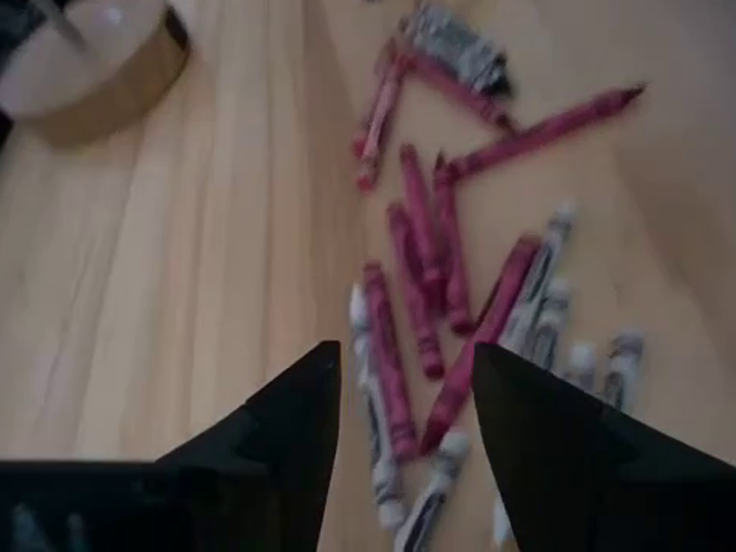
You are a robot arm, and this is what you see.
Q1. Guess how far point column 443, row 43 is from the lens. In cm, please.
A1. 27.3

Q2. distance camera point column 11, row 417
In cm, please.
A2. 23.3

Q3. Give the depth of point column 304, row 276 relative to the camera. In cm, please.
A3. 22.6

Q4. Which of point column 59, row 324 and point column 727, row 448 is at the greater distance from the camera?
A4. point column 59, row 324

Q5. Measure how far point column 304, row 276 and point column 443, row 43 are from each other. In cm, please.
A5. 15.3

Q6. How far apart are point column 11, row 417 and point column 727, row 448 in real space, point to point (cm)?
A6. 29.0

